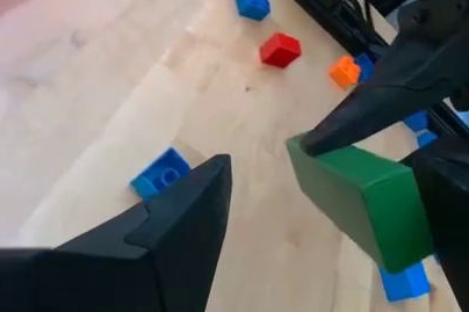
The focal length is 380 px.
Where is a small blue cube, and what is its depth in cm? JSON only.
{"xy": [406, 284], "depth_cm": 35.8}
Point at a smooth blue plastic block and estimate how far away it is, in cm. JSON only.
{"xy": [252, 2], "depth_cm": 40.7}
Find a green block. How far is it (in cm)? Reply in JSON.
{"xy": [360, 187], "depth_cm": 9.3}
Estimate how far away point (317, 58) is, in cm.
47.5
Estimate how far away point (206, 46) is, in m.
0.358
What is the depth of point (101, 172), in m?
0.247
